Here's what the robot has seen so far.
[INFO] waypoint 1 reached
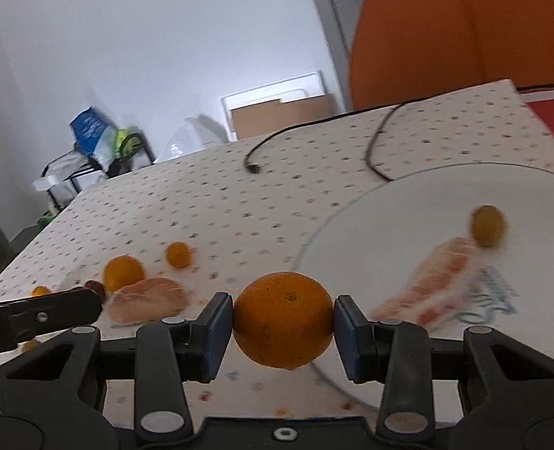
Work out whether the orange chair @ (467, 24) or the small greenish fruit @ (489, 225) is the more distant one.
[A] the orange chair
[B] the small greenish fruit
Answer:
A
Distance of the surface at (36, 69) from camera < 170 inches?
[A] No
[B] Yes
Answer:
B
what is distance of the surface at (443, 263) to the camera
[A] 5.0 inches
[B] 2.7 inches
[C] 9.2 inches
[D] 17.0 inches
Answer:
C
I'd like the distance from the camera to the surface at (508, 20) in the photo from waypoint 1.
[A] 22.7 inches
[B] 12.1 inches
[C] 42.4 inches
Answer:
A
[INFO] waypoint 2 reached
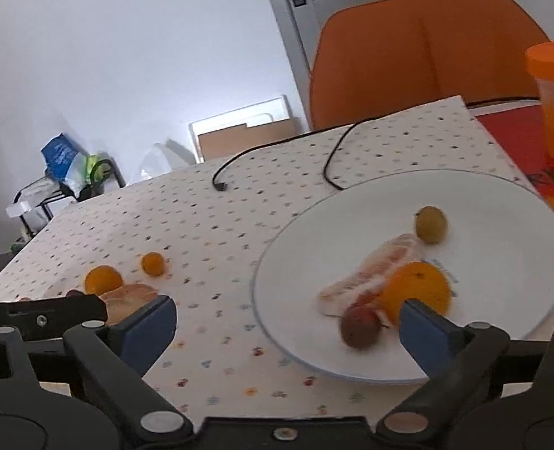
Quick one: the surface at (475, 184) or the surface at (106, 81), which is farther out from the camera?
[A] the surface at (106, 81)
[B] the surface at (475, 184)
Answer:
A
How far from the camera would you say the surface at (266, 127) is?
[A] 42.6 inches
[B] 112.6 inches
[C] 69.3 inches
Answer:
C
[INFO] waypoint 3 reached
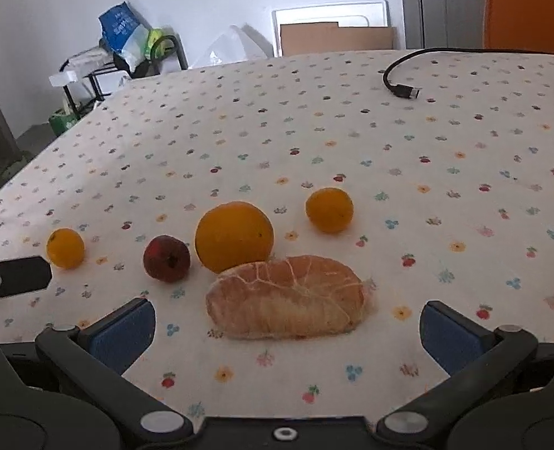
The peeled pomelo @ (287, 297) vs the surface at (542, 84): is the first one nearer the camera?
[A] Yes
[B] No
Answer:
A
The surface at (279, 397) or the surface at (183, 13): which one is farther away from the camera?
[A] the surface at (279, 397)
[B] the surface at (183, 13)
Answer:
B
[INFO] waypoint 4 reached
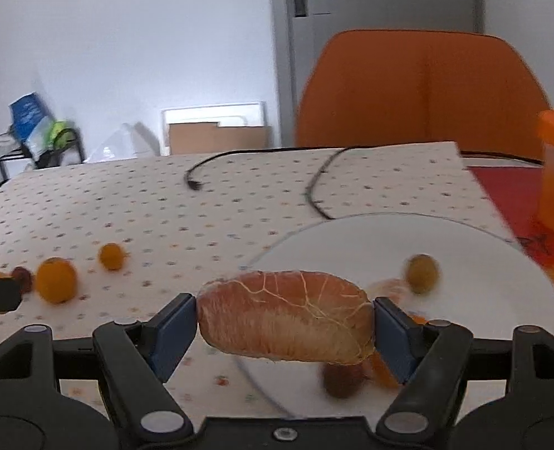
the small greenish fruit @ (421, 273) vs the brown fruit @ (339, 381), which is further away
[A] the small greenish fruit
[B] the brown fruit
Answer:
A
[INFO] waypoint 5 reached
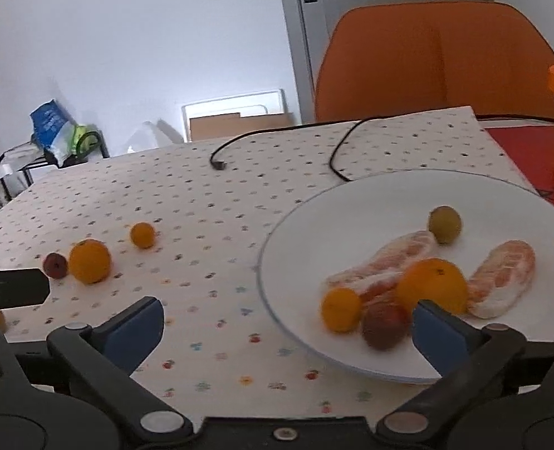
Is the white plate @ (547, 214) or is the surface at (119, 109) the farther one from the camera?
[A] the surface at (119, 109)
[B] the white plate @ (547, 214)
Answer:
A
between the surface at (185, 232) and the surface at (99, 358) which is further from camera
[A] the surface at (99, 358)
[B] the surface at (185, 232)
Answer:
B
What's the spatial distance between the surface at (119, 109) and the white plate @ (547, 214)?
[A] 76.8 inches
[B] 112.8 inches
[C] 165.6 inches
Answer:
A
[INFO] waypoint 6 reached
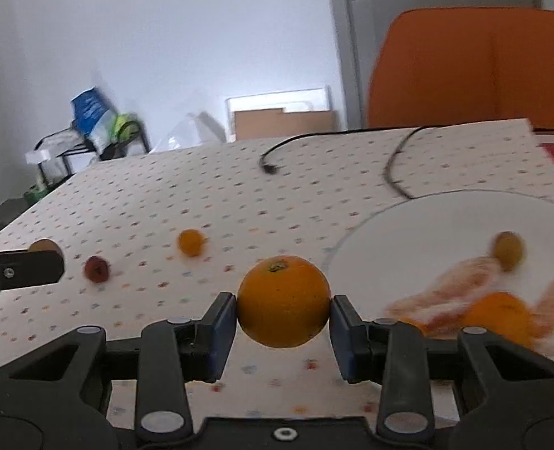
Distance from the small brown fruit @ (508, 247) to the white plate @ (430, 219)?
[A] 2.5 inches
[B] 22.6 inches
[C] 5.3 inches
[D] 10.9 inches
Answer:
A
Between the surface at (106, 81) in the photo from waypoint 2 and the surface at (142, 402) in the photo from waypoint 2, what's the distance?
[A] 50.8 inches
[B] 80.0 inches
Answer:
B
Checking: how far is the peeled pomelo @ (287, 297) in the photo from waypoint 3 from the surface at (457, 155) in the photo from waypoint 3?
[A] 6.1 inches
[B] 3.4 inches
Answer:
A
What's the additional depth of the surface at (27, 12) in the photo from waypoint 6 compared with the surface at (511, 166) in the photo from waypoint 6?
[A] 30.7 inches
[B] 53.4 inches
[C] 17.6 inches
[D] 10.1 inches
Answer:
B
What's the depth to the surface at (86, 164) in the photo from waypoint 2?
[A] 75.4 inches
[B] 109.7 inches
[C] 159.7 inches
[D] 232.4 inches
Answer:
A
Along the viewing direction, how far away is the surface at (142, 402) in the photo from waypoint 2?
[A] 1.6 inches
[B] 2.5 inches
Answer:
B
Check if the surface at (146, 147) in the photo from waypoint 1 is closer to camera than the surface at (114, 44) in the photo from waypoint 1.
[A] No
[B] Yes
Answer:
A
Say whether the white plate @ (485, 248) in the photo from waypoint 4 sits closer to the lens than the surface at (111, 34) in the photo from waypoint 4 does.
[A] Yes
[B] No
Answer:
A
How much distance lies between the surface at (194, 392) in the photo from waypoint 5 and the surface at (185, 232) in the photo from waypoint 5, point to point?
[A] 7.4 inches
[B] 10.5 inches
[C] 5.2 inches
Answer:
A
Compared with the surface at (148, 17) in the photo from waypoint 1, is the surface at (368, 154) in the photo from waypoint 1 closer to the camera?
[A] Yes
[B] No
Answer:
A
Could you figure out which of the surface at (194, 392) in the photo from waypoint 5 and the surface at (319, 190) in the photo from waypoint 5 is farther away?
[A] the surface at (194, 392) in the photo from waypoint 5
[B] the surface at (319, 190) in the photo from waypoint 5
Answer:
B
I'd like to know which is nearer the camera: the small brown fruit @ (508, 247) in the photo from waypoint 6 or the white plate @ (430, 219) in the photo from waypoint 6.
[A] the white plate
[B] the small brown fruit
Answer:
B
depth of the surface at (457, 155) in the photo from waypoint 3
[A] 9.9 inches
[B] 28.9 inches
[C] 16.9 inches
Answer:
A
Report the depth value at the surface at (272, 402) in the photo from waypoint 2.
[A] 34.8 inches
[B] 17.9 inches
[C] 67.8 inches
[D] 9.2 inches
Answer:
D
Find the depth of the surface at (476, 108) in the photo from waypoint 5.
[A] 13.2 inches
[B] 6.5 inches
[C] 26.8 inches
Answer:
C
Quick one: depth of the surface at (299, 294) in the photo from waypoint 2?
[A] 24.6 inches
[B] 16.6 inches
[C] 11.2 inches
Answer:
C
